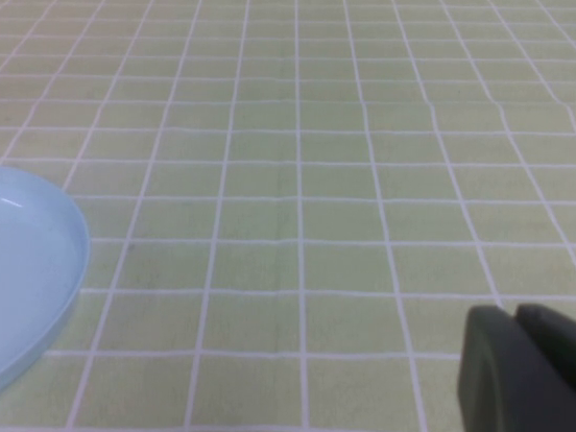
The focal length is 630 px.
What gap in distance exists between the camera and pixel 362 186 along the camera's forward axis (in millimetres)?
388

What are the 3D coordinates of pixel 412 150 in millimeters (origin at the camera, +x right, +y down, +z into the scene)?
(82, -43, 419)

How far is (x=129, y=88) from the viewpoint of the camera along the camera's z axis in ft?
1.571

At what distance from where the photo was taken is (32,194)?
1.161ft

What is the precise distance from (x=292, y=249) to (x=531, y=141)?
0.633ft

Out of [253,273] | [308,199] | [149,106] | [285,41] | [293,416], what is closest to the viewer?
[293,416]

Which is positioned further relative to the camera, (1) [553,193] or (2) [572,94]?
(2) [572,94]

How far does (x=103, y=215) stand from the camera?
1.192 feet

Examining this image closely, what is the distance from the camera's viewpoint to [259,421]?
26.2 centimetres

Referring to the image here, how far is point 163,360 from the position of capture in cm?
28.4

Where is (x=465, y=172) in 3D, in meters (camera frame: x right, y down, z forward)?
(0.111, -0.027, 0.401)

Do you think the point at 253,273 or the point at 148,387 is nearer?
the point at 148,387

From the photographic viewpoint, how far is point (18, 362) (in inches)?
10.61

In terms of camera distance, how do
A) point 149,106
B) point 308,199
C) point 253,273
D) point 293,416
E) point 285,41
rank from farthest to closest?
point 285,41, point 149,106, point 308,199, point 253,273, point 293,416

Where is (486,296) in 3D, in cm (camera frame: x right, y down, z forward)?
(9.9, 4.1, 31.9)

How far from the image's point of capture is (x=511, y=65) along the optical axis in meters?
0.512

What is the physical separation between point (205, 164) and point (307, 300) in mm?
132

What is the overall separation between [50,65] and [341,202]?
278 millimetres

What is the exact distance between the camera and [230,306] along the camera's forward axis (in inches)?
12.22

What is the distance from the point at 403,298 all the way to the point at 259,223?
9.3 cm

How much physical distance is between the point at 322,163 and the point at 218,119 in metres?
0.088

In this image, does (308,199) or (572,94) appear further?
(572,94)
